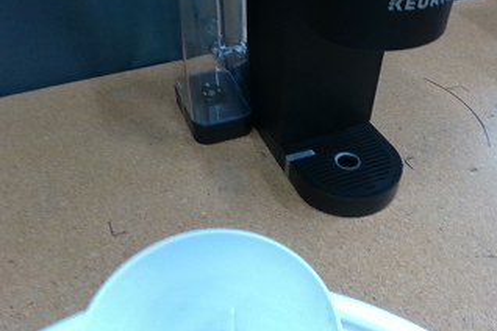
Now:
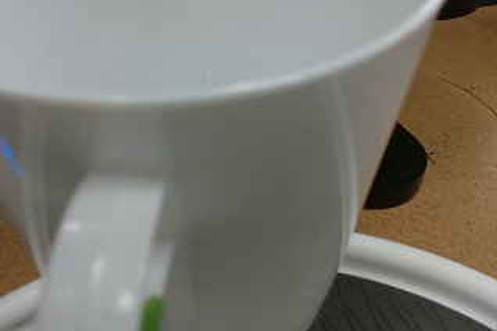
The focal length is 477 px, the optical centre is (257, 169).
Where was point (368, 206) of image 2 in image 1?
[344, 214]
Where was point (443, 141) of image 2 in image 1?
[421, 145]
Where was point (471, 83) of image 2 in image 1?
[452, 82]
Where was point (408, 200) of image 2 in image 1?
[384, 207]
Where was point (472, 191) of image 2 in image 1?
[447, 196]
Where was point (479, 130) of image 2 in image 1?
[457, 132]
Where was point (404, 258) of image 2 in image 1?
[341, 309]
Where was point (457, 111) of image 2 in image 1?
[437, 113]
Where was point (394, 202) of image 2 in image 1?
[370, 210]
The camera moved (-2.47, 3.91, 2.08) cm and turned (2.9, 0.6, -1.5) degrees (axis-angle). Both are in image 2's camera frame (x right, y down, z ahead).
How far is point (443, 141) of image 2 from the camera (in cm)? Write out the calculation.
Same point in image 1: (421, 145)
Lens distortion: small
With the camera's turn undone = (421, 145) rotated by (-2.9, -0.6, 1.5) degrees = (416, 173)
Parallax in y = 173 - 141 = 32 px
Pixels from centre = 173 - 169 = 4 px
Depth = (focal length * move down - pixels from centre * move ahead) / parallax = (477 * 3.91 - 4 * 2.08) / 32 = (1865.07 - 8.32) / 32 = 1856.75 / 32 = 58.0 cm
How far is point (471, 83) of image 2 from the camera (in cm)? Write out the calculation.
Same point in image 1: (452, 82)
Lens distortion: small
With the camera's turn undone = (452, 82) rotated by (-2.9, -0.6, 1.5) degrees = (447, 112)
Parallax in y = 112 - 83 = 29 px
Pixels from centre = 112 - 169 = -57 px
Depth = (focal length * move down - pixels from centre * move ahead) / parallax = (477 * 3.91 - (-57) * 2.08) / 29 = (1865.07 - (-118.56)) / 29 = 1983.63 / 29 = 68.4 cm
